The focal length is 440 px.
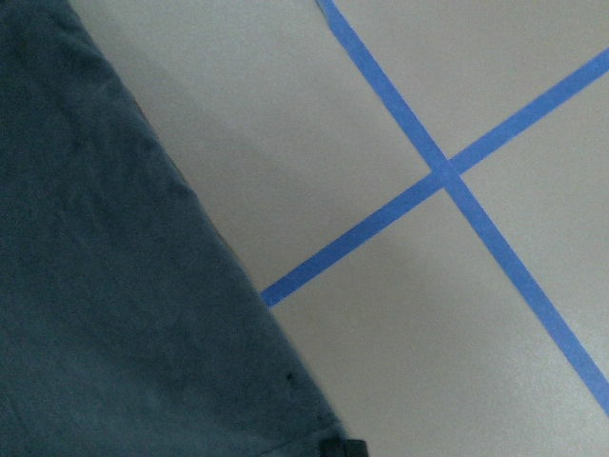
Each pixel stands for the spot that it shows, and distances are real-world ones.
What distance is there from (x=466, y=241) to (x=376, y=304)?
0.190 feet

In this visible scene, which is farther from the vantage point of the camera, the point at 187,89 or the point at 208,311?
the point at 187,89

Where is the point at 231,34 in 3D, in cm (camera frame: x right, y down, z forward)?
(-4.1, -10.7, 24.5)

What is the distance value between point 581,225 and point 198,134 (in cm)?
20.9

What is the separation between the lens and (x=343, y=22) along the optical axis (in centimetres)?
24.0

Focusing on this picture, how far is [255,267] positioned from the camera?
239 millimetres

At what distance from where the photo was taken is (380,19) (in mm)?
238

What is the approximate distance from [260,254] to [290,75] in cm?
9.9

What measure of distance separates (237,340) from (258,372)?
0.018m

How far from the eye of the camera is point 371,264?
23.5 centimetres

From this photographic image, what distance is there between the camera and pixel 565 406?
22.5 cm

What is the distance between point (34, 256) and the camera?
229 mm

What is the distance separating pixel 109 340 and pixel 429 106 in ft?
0.677

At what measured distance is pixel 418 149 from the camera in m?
0.235

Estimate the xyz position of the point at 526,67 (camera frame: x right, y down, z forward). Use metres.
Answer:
(0.117, -0.084, 0.232)

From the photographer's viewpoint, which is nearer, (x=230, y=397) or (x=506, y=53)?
(x=230, y=397)

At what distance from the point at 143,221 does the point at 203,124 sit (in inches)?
2.49

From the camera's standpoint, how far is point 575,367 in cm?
22.5

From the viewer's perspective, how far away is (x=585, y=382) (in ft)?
0.737

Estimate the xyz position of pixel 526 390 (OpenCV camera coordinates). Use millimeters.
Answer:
(114, 85, 227)

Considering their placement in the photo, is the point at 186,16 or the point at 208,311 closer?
the point at 208,311
